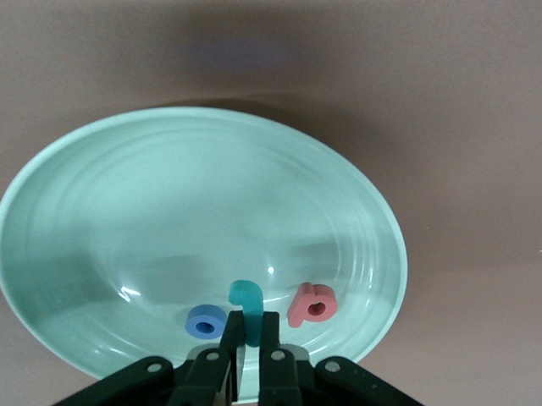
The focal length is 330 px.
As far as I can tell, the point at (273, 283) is 19.1 cm from the camera.
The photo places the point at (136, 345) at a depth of 20.5 cm.
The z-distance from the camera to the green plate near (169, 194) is 15.8 cm.
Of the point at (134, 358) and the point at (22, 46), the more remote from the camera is the point at (134, 358).
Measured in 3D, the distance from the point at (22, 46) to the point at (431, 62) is 16.2 cm.
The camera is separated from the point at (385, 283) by 16.9 cm.
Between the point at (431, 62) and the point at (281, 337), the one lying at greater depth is the point at (281, 337).
